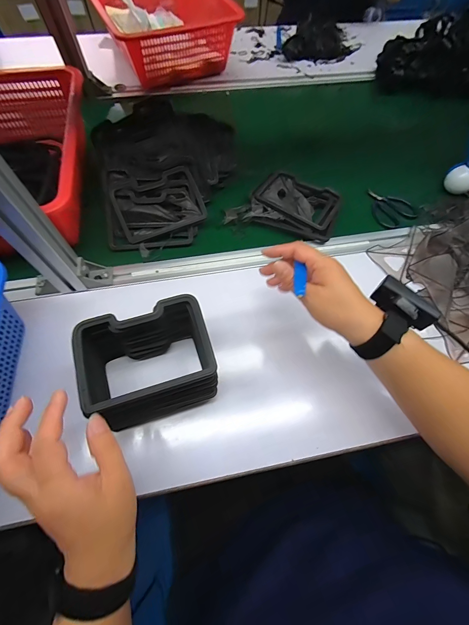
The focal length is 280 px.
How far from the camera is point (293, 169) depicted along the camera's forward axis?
48.91 inches

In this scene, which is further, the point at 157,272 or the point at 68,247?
the point at 157,272

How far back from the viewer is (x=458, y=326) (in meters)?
0.451

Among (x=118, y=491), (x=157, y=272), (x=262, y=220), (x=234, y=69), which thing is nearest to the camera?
(x=118, y=491)

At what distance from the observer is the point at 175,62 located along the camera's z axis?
2.217 ft

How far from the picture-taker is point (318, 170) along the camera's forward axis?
115.4 centimetres

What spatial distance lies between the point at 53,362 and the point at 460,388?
0.535 metres

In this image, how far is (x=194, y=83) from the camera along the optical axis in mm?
719

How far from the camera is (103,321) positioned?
328 mm

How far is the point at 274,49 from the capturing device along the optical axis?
809mm

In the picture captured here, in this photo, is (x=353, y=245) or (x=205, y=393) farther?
(x=353, y=245)

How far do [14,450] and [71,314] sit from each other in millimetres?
284

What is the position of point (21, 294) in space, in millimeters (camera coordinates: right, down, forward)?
(-327, -27, 432)

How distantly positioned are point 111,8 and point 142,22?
8.50 inches

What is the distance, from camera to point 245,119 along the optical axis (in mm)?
1121

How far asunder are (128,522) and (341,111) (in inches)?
46.36

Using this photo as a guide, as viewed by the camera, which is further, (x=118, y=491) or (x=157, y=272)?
(x=157, y=272)

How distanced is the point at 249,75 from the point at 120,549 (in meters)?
0.985

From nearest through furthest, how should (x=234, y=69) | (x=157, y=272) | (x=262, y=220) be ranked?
(x=157, y=272), (x=262, y=220), (x=234, y=69)

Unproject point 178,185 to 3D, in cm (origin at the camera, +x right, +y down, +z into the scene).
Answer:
(-10.1, -22.9, 50.8)

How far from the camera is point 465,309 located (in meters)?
0.452

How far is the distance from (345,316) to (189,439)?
13.08 inches

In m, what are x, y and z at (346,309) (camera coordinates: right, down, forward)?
(0.119, -0.003, 0.300)
